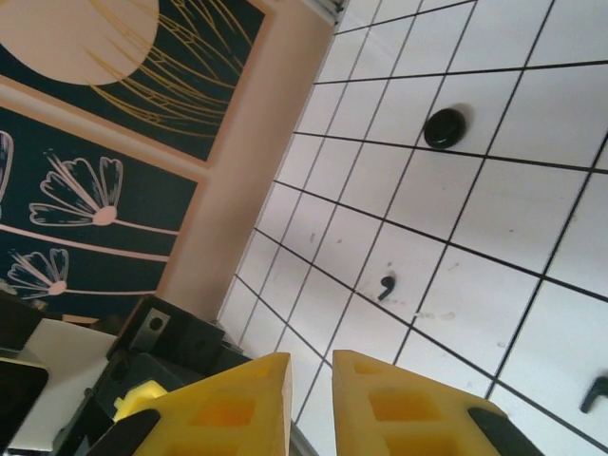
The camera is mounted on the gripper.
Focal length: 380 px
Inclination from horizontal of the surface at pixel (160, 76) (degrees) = 89
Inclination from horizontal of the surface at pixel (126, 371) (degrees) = 20
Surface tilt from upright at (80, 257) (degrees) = 0
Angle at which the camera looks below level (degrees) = 36
